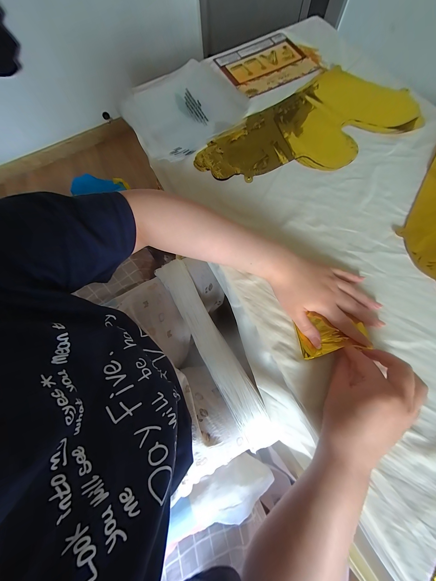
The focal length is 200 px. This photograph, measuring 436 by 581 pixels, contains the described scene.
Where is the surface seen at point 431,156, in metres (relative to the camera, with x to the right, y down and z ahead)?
(0.405, -0.254, 0.380)

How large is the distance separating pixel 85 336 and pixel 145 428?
14.7 centimetres

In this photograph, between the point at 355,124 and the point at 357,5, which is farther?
the point at 357,5

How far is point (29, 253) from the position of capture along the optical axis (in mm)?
201

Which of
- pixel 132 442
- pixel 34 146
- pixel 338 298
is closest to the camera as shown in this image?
pixel 132 442

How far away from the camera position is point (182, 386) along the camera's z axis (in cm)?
45.6

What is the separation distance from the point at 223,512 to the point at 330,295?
1.924 feet

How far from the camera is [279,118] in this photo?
0.43 meters

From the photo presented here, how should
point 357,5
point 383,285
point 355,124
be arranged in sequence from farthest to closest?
point 357,5 > point 355,124 > point 383,285

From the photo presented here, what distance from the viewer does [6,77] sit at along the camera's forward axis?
102.0cm

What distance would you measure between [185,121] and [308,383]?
0.55m

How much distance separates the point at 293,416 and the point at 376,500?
15.6cm

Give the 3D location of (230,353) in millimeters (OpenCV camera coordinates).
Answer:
(28, 149, 473)

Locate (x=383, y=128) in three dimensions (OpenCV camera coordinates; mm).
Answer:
(340, -332, 412)

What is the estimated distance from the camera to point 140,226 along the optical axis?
296 millimetres

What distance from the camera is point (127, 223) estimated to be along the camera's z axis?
0.942 feet

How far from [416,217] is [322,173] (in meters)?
0.18

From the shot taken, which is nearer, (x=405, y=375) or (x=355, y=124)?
(x=405, y=375)

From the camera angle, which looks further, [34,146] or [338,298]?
[34,146]

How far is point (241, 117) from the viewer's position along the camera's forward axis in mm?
425

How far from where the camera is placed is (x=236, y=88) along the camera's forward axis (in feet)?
1.53

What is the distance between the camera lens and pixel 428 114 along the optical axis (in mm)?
411

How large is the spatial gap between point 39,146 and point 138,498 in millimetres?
2079
